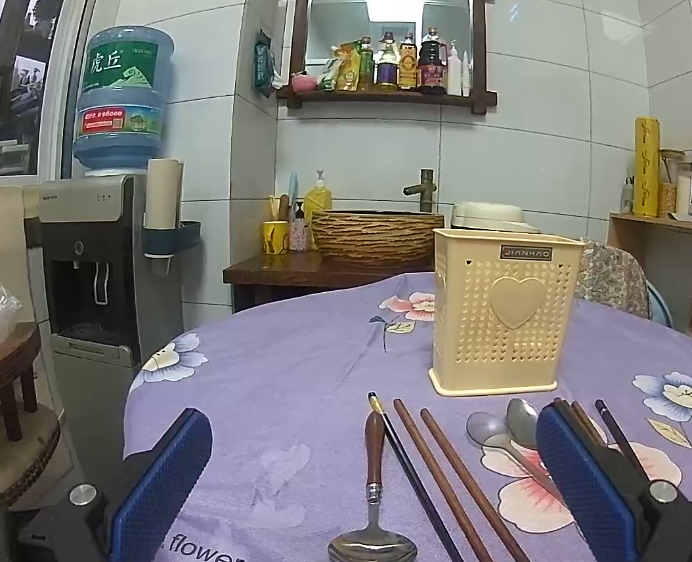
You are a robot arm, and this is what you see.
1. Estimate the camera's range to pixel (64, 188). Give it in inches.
32.1 in
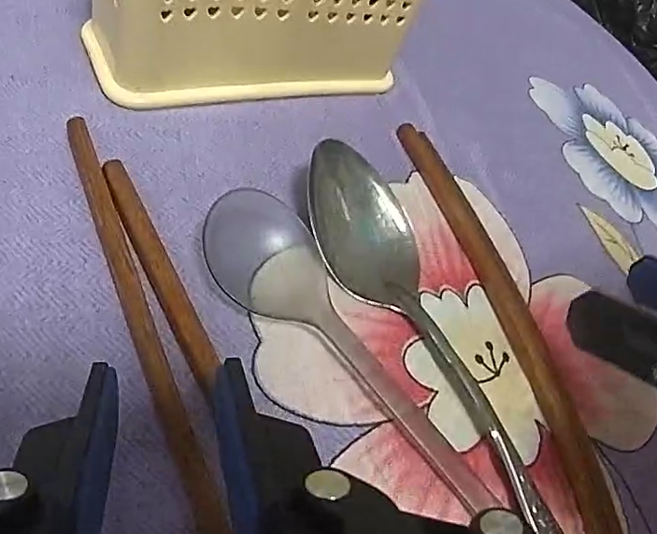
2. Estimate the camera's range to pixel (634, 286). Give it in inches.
8.0 in
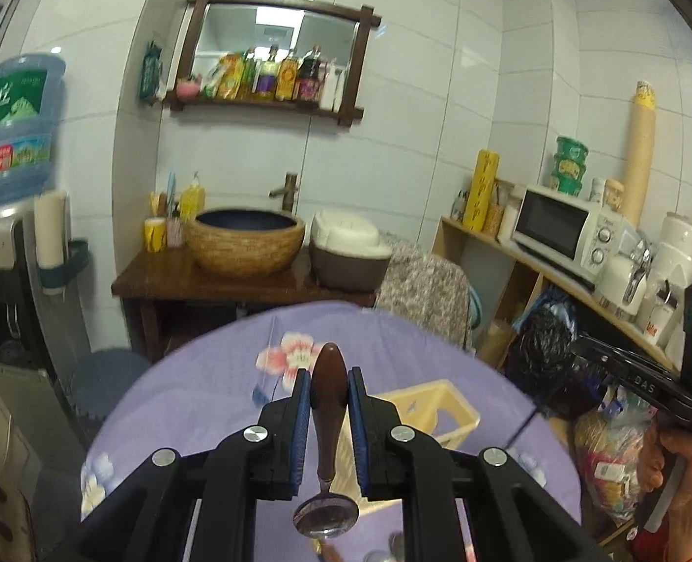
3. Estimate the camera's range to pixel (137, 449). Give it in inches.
11.1 in
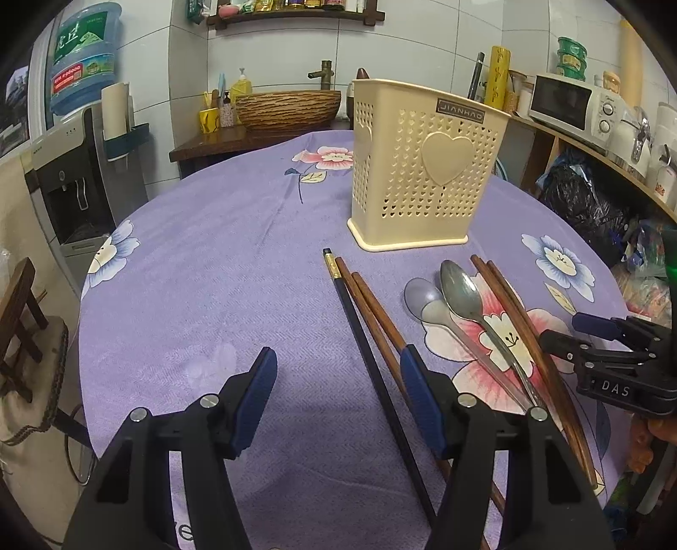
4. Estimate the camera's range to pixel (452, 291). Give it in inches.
7.6 in
